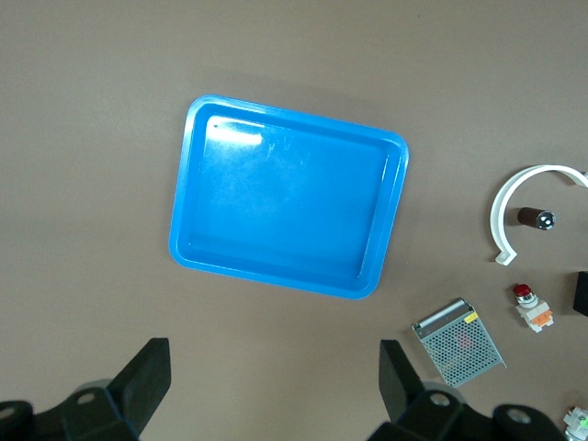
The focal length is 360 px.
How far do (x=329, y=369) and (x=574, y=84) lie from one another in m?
0.604

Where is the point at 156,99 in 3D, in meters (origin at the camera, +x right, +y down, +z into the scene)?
(-0.213, -0.189, 0.537)

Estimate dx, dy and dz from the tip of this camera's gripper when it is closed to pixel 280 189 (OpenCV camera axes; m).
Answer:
(-0.015, -0.117, 0.399)

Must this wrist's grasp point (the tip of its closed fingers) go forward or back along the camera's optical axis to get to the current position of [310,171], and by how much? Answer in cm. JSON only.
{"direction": "forward", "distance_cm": 39.5}

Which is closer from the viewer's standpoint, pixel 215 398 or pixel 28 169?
pixel 28 169

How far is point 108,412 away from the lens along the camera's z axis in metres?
0.096

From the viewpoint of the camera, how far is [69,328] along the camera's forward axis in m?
0.599

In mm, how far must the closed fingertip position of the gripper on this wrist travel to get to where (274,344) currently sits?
470

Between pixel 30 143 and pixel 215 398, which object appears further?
pixel 215 398

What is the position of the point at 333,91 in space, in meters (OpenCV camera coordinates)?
(0.056, -0.202, 0.540)

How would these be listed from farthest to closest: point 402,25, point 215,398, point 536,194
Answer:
point 215,398 > point 536,194 > point 402,25

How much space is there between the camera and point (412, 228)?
0.580 meters

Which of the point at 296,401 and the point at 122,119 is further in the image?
the point at 296,401

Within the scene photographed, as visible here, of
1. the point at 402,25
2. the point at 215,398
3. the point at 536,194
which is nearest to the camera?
the point at 402,25

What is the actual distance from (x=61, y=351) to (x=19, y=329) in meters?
0.076

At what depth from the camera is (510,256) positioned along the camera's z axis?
22.25 inches

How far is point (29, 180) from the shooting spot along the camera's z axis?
0.555 metres

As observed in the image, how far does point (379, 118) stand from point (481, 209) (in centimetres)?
22.5

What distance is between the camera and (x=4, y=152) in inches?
21.53

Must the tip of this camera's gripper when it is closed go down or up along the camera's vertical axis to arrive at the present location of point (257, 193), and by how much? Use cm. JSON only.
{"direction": "up", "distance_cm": 11.1}

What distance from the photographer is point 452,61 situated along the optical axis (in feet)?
1.756

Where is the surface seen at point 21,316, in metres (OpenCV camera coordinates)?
(-0.463, 0.155, 0.593)

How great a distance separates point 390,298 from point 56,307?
1.839 ft

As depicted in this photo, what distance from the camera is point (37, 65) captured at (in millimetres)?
526

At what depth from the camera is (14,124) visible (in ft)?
1.772

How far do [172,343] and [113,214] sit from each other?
0.237 metres

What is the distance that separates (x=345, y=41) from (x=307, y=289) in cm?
38.2
